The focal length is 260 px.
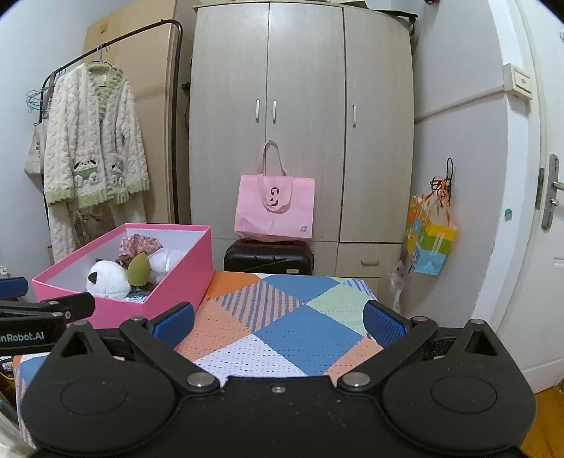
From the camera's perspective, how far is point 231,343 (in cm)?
34.9

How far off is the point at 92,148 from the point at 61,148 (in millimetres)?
158

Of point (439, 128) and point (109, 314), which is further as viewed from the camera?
point (439, 128)

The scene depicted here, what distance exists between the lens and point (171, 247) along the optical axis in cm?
51.1

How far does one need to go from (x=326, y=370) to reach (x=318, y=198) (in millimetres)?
947

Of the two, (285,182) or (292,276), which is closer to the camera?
(292,276)

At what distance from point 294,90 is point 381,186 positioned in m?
0.589

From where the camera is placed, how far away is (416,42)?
90.2 cm

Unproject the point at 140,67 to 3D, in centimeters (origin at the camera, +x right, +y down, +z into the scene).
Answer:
(-74.2, -96.2, 104.1)

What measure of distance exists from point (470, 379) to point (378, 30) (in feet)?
4.668

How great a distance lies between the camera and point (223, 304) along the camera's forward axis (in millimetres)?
442

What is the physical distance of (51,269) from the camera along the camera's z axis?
0.926ft

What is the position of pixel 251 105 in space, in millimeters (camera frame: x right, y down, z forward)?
(-111, -611, 1031)

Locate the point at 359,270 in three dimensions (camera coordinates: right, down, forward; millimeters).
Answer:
(416, 129, 1285)

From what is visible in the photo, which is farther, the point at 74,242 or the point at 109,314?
the point at 74,242

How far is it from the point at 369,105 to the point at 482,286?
88.7 centimetres

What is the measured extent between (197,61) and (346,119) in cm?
74.4

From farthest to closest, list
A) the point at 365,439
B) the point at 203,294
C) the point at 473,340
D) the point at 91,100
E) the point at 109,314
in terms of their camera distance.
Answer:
the point at 91,100 → the point at 203,294 → the point at 109,314 → the point at 473,340 → the point at 365,439

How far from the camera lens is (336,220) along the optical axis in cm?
120.0

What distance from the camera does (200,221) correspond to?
120.4 cm

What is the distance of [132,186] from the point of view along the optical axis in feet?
3.576

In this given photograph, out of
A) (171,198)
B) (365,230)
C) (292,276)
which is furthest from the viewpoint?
(171,198)

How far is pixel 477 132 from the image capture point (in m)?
0.595
